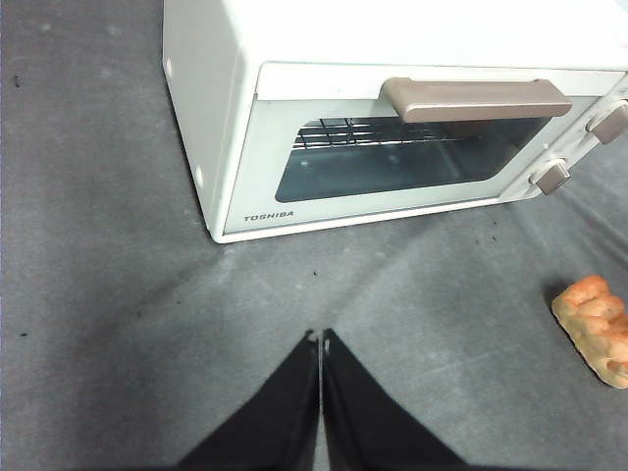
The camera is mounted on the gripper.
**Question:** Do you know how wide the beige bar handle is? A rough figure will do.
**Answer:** ~25 mm

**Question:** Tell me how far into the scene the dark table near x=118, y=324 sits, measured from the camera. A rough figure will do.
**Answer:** ~321 mm

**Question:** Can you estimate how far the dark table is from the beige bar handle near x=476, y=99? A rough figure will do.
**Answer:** ~284 mm

